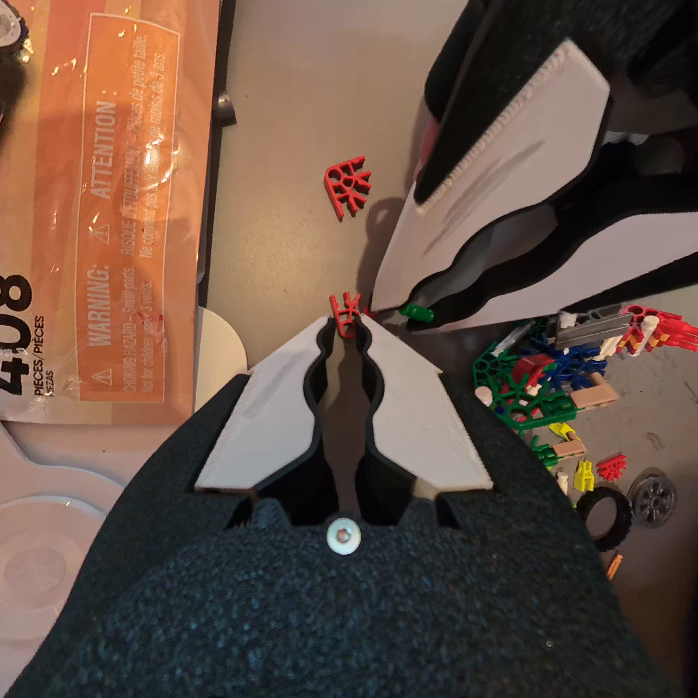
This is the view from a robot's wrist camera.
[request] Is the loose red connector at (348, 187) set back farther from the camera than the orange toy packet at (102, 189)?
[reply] Yes.
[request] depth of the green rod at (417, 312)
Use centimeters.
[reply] 12.6 centimeters.
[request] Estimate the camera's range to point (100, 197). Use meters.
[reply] 0.113 meters.
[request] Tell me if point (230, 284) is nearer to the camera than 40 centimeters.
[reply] Yes.
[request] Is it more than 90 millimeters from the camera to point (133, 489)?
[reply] No.
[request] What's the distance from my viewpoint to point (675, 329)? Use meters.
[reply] 0.160 meters.
